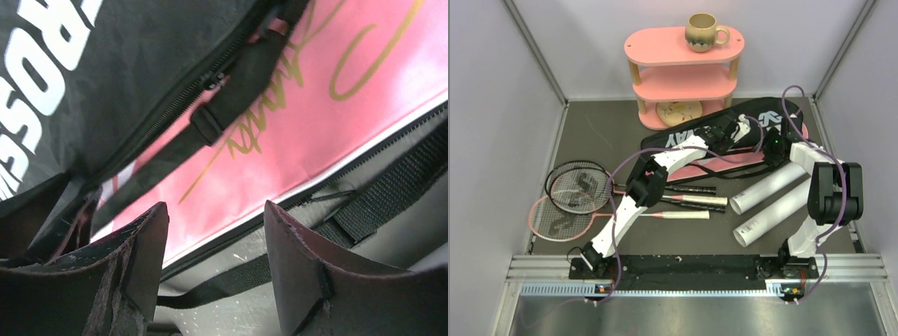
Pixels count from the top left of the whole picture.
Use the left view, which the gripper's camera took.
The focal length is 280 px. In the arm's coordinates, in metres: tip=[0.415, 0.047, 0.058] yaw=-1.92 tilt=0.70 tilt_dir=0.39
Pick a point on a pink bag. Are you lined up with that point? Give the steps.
Pink bag: at (336, 105)
Going straight down, the gripper lands at: (240, 187)
Error right in the picture ≈ 0.050 m
Error up in the picture ≈ 0.056 m
Picture right, in the arm's axes = (cos(yaw), sin(yaw)) = (cos(-1.92), sin(-1.92)) = (-0.342, -0.940)
Picture up, in the arm's axes = (-sin(yaw), cos(yaw)) = (0.940, -0.342)
Move = error right × picture right + error up × picture up = 0.050 × (-0.342, -0.940) + 0.056 × (0.940, -0.342) = (0.036, -0.066) m
Target = tip + move = (0.415, 0.047) + (0.036, -0.066) = (0.451, -0.019) m
Distance to move = √(0.036² + (-0.066)²) = 0.075 m
Lined up (within 0.02 m)? 0.075 ≥ 0.02, so no
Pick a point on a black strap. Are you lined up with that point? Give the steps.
Black strap: at (378, 203)
Going straight down, the gripper lands at: (240, 187)
Error right in the picture ≈ 0.076 m
Error up in the picture ≈ 0.007 m, ignoring height (the point only appears below the landing spot because of the viewpoint)
Picture right, in the arm's axes = (cos(yaw), sin(yaw)) = (cos(-1.92), sin(-1.92)) = (-0.342, -0.940)
Picture up, in the arm's axes = (-sin(yaw), cos(yaw)) = (0.940, -0.342)
Move = error right × picture right + error up × picture up = 0.076 × (-0.342, -0.940) + 0.007 × (0.940, -0.342) = (-0.019, -0.074) m
Target = tip + move = (0.415, 0.047) + (-0.019, -0.074) = (0.396, -0.027) m
Distance to move = √((-0.019)² + (-0.074)²) = 0.076 m
Lined up (within 0.02 m)? 0.076 ≥ 0.02, so no
